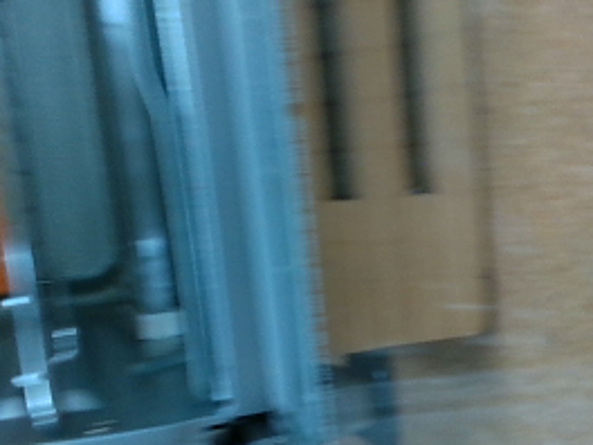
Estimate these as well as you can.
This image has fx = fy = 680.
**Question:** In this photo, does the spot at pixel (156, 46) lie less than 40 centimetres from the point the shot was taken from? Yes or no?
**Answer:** yes

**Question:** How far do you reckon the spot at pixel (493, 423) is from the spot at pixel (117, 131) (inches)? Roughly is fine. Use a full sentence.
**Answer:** As the crow flies, the spot at pixel (493, 423) to the spot at pixel (117, 131) is 8 inches.

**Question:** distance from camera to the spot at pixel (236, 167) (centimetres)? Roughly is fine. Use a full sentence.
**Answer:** The camera sees the spot at pixel (236, 167) at a depth of 18 centimetres.

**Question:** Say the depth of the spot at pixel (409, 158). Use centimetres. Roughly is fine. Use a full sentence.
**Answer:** The estimated depth of the spot at pixel (409, 158) from the camera is 20 centimetres.

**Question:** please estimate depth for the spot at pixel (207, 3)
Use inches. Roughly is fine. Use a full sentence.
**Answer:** The distance from the camera to the spot at pixel (207, 3) is 7 inches.

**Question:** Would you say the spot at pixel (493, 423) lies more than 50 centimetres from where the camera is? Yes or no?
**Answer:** no

